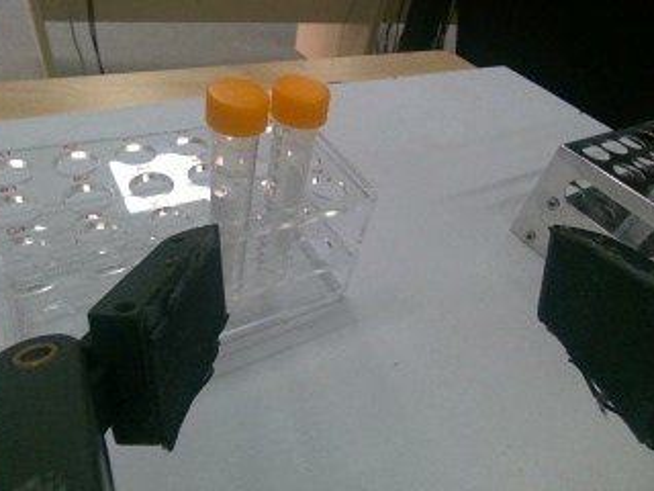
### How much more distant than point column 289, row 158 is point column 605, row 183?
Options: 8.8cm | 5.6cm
8.8cm

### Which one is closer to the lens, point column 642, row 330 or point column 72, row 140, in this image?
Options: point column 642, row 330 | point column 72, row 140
point column 642, row 330

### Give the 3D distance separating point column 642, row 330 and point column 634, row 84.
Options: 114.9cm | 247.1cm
114.9cm

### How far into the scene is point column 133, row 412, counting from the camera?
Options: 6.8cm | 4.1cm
6.8cm

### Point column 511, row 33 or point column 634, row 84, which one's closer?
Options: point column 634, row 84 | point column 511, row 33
point column 634, row 84

